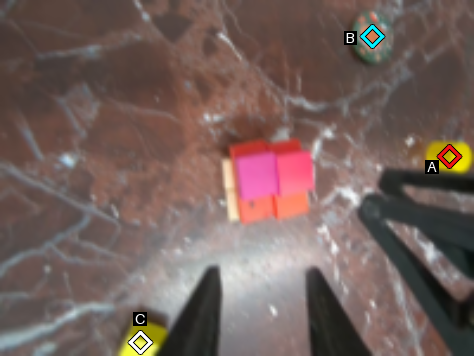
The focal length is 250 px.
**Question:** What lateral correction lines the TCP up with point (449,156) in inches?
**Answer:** Right by 7.8 inches

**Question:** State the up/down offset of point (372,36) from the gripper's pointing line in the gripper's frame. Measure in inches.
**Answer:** Up by 2.5 inches

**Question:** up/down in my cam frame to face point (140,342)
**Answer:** Down

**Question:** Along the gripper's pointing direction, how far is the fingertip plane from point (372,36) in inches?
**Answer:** 8.3 inches

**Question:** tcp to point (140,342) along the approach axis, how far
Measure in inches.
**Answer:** 1.8 inches

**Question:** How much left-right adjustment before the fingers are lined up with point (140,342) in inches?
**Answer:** Left by 3.8 inches

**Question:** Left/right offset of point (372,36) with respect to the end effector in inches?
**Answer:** Right by 4.4 inches

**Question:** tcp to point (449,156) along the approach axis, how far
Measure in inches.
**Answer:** 6.6 inches

